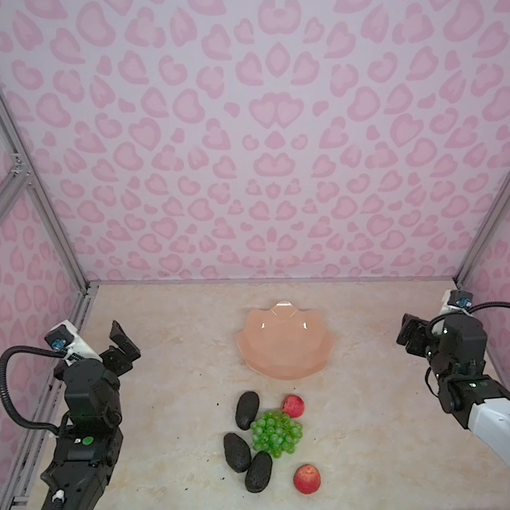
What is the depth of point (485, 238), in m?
1.116
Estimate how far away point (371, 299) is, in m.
1.202
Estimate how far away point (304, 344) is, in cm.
106.3
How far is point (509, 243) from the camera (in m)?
1.056
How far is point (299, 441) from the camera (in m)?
0.886
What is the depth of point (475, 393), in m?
0.598
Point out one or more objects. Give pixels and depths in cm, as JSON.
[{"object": "green fake grape bunch", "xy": [274, 432], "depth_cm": 86.0}, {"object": "pink scalloped fruit bowl", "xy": [283, 341], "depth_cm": 105.3}]
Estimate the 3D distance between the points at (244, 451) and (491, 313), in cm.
82.2
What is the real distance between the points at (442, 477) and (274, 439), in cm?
37.5
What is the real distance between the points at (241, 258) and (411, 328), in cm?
58.6
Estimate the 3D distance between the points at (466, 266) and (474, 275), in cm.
4.1
